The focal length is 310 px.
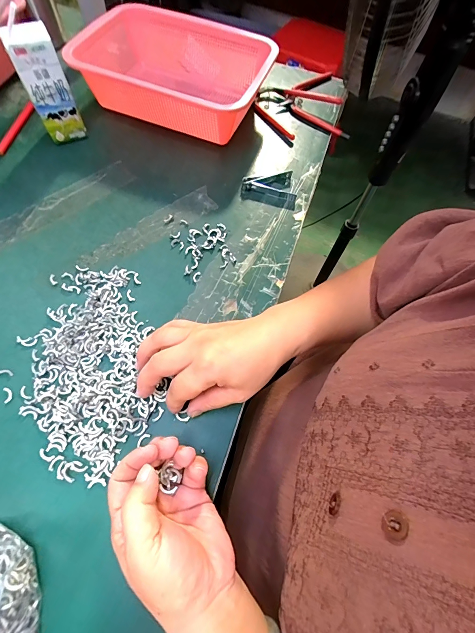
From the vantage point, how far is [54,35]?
52.4 centimetres

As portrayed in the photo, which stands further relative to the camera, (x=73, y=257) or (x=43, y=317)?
(x=73, y=257)

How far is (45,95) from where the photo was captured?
0.381m

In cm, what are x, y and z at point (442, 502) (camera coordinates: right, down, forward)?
(10.7, 9.7, 15.9)

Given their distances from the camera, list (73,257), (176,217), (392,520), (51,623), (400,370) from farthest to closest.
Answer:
(176,217), (73,257), (51,623), (400,370), (392,520)

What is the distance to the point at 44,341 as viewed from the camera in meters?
0.312

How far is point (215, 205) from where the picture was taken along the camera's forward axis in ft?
1.343

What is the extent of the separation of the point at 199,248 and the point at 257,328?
0.498 ft

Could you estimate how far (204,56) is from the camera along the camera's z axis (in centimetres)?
48.8

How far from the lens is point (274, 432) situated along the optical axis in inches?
13.14

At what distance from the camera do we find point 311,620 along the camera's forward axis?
16.5 cm

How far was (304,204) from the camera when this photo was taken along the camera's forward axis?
16.69 inches

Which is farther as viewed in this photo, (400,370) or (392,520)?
(400,370)

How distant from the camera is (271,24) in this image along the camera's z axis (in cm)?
149.0

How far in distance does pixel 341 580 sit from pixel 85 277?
345 mm

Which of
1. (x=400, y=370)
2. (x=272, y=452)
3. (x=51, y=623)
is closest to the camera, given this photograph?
(x=400, y=370)

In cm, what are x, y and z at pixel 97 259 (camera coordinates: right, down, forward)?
(-16.5, -6.7, 36.2)

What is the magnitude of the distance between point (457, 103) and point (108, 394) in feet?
7.750

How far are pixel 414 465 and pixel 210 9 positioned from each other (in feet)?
7.203

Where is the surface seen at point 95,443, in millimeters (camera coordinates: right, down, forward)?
(-127, 113, 274)

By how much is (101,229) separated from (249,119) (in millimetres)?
297

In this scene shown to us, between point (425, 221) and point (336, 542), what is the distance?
0.288 meters

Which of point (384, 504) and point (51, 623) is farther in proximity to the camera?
point (51, 623)
